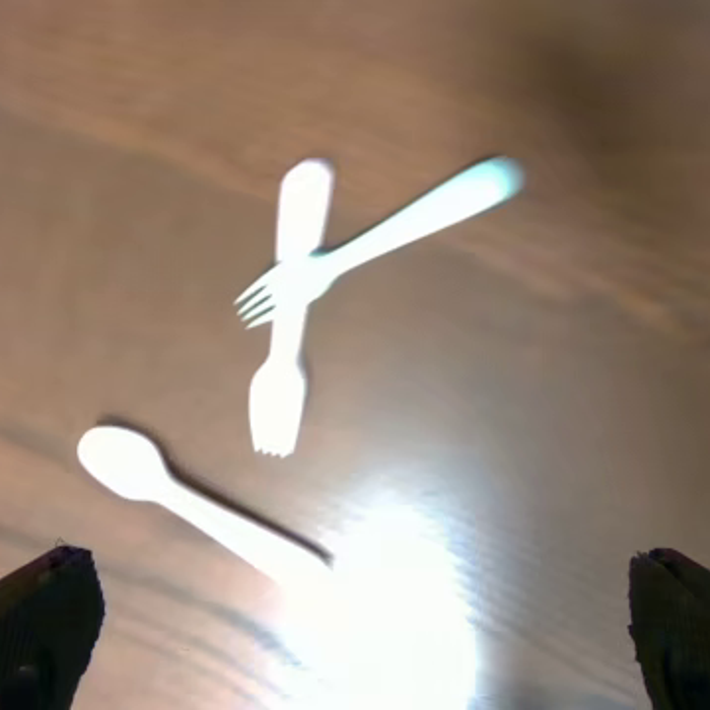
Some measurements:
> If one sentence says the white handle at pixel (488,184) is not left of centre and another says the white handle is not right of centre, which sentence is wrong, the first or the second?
the second
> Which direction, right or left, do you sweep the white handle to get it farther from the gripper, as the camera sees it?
right
